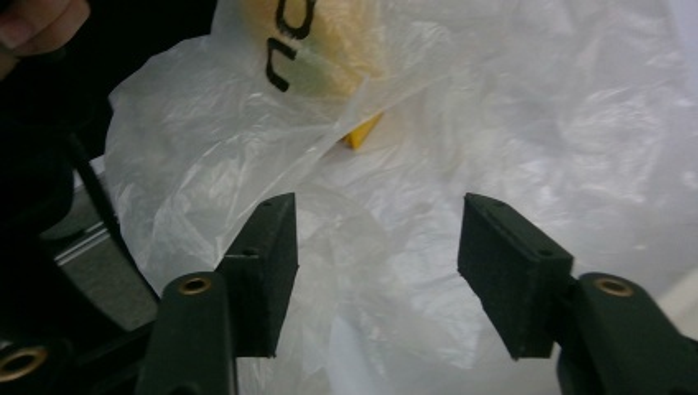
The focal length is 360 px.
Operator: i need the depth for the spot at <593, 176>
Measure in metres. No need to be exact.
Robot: 0.20 metres.
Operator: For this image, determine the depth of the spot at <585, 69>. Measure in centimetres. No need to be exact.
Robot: 26 centimetres.
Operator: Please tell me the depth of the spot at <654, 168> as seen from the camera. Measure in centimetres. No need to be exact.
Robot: 20 centimetres.
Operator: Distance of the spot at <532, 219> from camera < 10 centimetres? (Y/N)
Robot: N.
